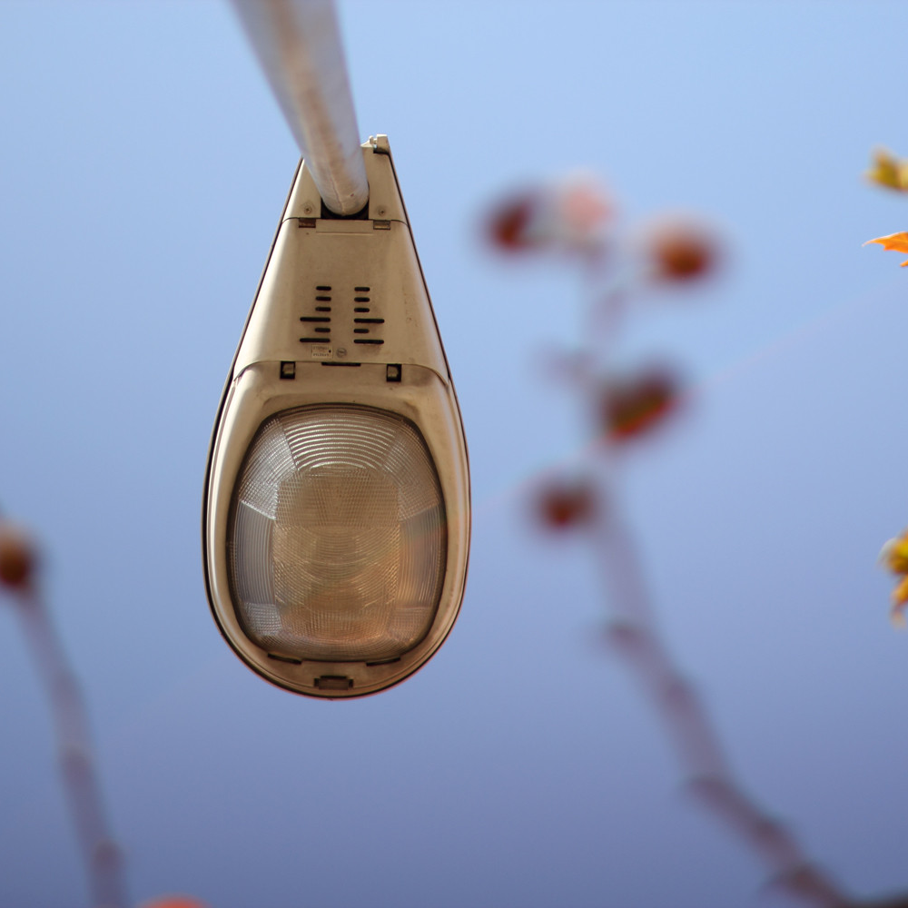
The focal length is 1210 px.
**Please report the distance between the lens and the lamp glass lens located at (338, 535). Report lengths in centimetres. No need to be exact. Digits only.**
144

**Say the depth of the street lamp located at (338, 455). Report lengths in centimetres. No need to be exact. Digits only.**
142

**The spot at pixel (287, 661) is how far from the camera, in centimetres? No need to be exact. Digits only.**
152

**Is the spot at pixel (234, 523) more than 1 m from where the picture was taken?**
Yes.

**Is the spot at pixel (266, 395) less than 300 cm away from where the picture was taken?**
Yes.

